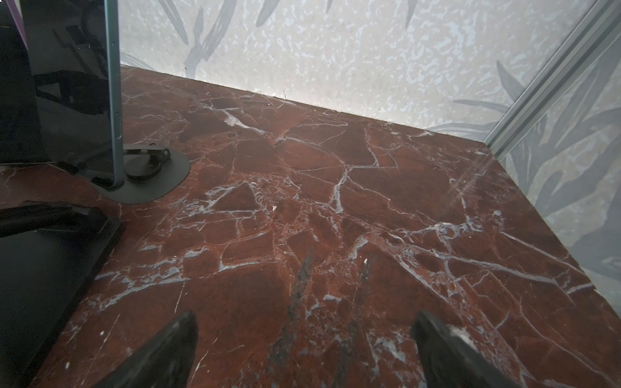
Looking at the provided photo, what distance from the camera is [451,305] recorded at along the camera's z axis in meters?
0.189

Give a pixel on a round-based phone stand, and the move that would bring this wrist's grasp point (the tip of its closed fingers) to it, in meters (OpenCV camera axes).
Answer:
(151, 181), offset (-0.155, -0.064, 0.133)

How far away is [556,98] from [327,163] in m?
0.385

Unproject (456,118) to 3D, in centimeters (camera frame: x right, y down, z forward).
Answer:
(29.6, -13.9, 42.1)

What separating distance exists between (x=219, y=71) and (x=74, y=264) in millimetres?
373

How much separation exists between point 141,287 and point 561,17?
0.593m

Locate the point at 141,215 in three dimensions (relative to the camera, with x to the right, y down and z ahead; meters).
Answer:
(-0.148, 0.017, 0.201)

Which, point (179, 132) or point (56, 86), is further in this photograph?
point (179, 132)

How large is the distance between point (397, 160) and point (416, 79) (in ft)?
0.556

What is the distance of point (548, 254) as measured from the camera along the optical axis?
0.245 metres

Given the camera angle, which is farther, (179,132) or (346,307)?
(179,132)

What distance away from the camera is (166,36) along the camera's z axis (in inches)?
15.37

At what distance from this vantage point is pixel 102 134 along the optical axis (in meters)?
0.159

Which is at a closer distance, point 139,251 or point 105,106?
point 105,106

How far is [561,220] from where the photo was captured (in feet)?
1.037

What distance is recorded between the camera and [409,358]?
15.8 cm

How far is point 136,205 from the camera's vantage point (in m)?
0.207

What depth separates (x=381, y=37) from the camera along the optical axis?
354mm
